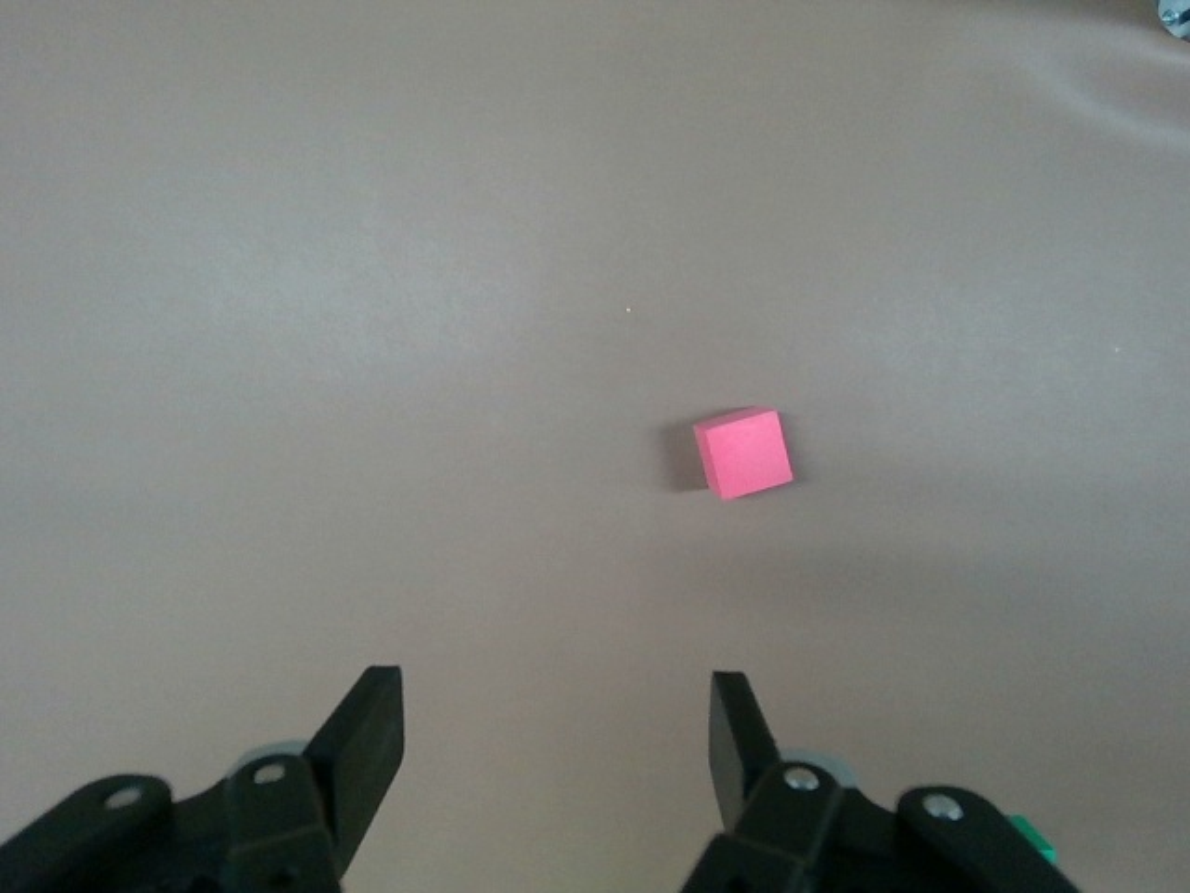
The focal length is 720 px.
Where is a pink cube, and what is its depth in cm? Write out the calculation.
Pixel: (740, 445)
Opposite edges: (704, 462), (783, 442)
Apparent size = sqrt((783 - 704)**2 + (462 - 442)**2) = 81 px
Actual size ~ 6.5 cm
Depth = focal length * actual size / apparent size = 720 * 6.5 / 81 = 57.8 cm
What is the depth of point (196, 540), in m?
0.63
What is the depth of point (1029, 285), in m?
0.62
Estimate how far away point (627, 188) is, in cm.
60.8
